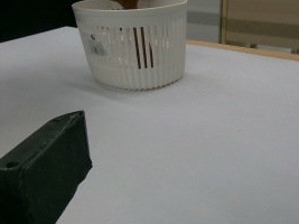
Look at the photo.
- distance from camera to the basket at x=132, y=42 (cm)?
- I'd say 28.7 cm.
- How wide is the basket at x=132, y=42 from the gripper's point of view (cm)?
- It's about 13.6 cm across.
